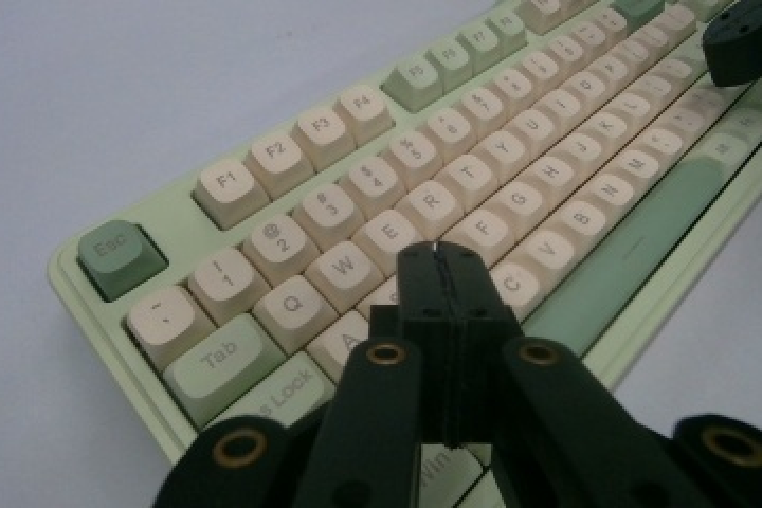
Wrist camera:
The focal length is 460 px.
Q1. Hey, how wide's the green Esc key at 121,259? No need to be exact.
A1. 18 mm.

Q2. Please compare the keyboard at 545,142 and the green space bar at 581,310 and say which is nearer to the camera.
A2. The green space bar.

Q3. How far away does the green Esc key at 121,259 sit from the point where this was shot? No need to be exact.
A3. 128 mm.

